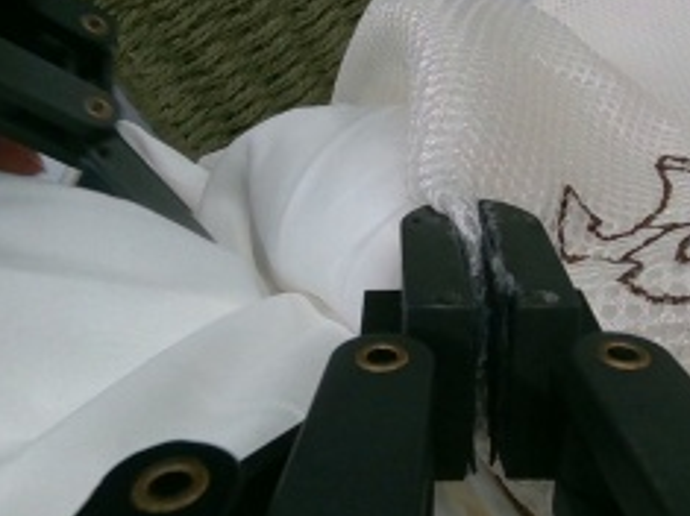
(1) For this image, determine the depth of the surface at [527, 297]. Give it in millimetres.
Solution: The surface at [527, 297] sits about 78 mm away.
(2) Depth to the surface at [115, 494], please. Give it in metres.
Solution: About 0.059 m from the camera.
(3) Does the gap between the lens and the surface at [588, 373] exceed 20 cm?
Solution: No
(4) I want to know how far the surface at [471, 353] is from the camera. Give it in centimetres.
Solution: The surface at [471, 353] sits about 8.0 cm away.
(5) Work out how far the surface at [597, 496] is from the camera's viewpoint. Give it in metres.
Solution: About 0.069 m from the camera.
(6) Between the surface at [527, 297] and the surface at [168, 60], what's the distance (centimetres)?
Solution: Estimated: 23.1 cm.
